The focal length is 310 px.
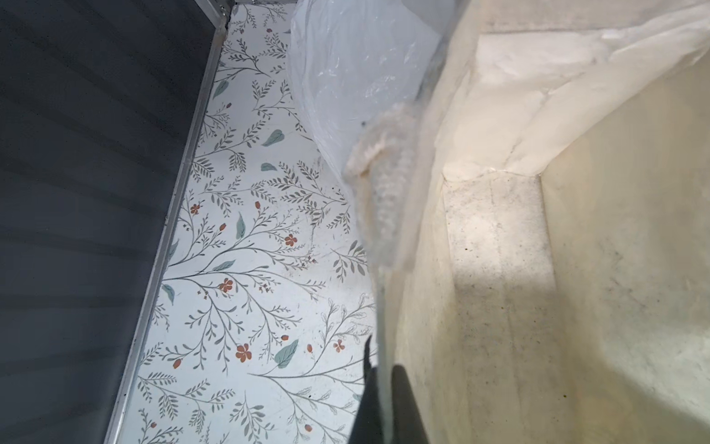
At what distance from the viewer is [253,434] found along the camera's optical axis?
0.34 metres

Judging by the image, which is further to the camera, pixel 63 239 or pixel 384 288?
pixel 63 239

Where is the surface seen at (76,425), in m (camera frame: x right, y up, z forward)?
(-0.309, -0.213, 0.387)

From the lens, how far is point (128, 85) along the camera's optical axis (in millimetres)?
407

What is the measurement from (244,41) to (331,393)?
463mm

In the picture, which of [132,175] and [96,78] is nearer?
[96,78]

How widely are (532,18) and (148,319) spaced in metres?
0.48

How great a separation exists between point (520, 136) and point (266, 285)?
309 mm

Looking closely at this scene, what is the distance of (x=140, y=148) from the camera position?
16.95 inches

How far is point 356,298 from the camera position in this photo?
35.1 cm

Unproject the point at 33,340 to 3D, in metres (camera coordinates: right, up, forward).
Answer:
(-0.314, -0.108, 0.340)

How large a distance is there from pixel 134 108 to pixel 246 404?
0.36 metres

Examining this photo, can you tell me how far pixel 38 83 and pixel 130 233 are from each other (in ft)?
0.57

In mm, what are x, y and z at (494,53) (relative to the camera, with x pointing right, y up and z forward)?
(51, 57, 104)

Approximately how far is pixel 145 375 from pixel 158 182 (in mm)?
233

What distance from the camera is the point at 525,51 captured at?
0.337 ft

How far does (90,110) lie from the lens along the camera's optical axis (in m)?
0.37

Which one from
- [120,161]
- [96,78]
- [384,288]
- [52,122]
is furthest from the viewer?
[120,161]

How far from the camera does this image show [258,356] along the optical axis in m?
0.36

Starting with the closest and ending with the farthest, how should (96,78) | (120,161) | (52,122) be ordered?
(52,122), (96,78), (120,161)

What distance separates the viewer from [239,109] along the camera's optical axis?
0.44 metres

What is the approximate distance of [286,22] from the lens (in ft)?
1.51

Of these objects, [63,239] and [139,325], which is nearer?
[63,239]
